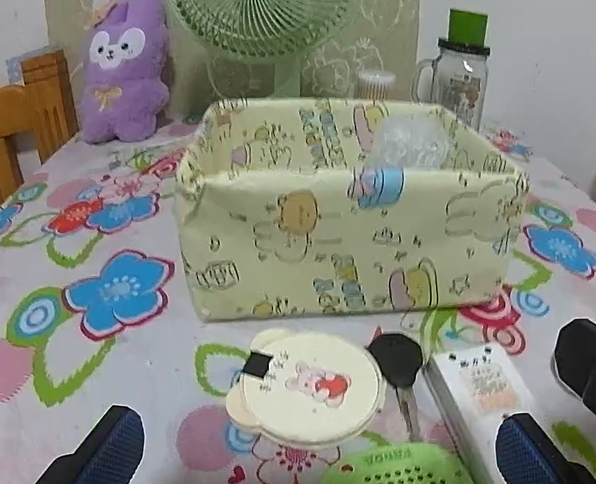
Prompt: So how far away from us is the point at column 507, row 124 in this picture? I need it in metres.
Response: From the viewpoint of this photo, the point at column 507, row 124 is 0.686 m away.

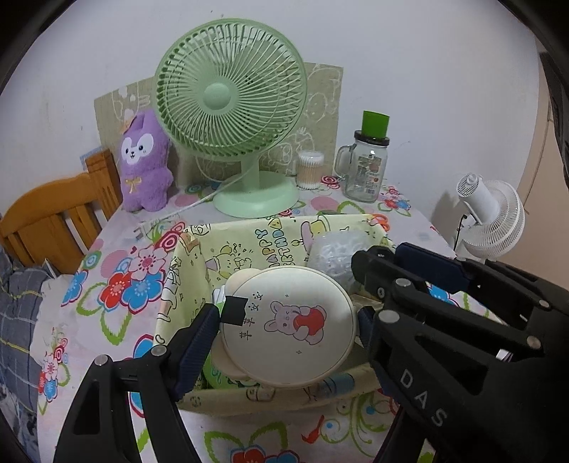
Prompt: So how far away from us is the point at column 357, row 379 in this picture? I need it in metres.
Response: From the viewpoint of this photo, the point at column 357, row 379 is 0.099 m away.

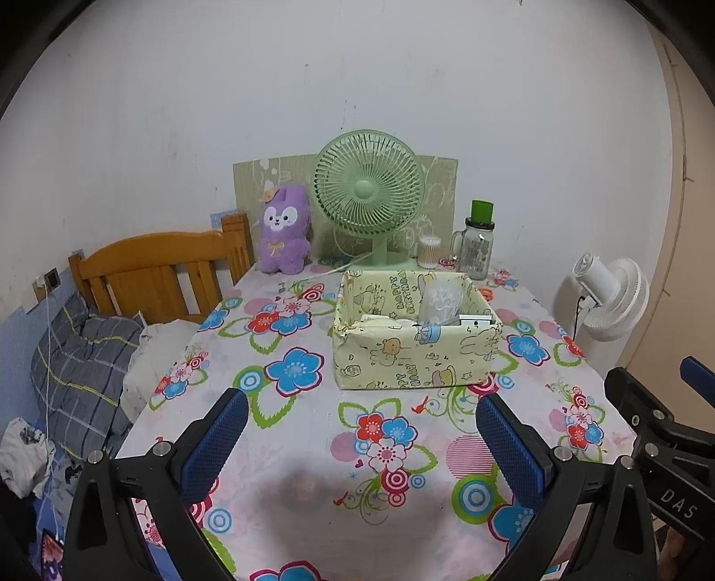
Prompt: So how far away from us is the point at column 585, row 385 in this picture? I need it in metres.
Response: From the viewpoint of this photo, the point at column 585, row 385 is 0.312 m away.

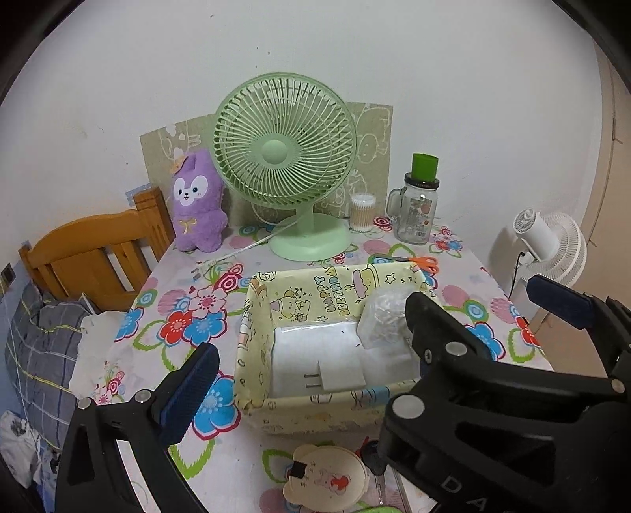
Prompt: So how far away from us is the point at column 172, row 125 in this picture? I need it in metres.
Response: From the viewpoint of this photo, the point at column 172, row 125 is 0.399 m away.

